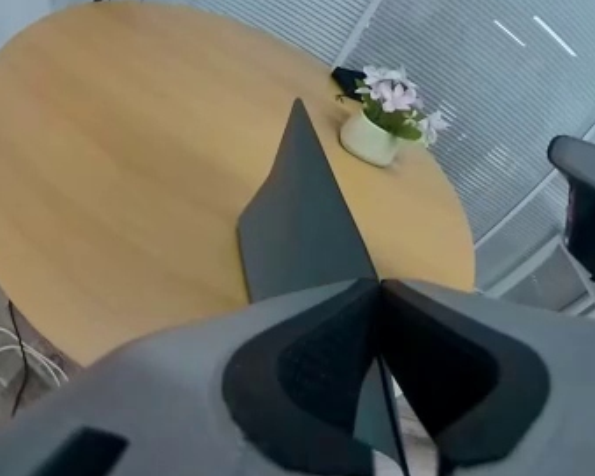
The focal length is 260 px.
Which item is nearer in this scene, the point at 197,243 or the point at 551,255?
the point at 197,243

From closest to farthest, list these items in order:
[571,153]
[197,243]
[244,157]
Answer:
1. [571,153]
2. [197,243]
3. [244,157]

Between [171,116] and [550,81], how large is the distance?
1.257 metres

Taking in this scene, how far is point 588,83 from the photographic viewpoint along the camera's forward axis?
0.523 metres

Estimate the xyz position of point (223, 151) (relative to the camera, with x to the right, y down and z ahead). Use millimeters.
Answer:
(-103, -110, 354)

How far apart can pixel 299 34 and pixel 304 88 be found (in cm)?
49.4

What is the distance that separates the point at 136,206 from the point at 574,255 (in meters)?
0.401

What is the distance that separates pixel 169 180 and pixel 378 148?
0.366 m

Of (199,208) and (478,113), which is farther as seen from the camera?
(478,113)

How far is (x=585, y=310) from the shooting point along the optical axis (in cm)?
128.7

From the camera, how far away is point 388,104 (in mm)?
415

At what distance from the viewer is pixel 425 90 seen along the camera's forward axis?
830 millimetres

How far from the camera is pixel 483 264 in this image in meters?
1.326

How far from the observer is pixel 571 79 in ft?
1.814

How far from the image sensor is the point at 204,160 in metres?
0.330

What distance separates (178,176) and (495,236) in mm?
1453

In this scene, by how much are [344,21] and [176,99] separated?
2.601ft

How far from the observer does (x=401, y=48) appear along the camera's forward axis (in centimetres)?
75.6

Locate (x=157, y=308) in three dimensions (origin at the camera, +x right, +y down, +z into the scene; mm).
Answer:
(-112, 60, 221)

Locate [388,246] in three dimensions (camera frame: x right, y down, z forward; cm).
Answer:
(13.1, 1.7, 38.1)

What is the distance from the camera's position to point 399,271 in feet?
1.174

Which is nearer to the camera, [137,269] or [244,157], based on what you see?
[137,269]

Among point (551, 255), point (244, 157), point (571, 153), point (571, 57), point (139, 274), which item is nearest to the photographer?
point (571, 153)
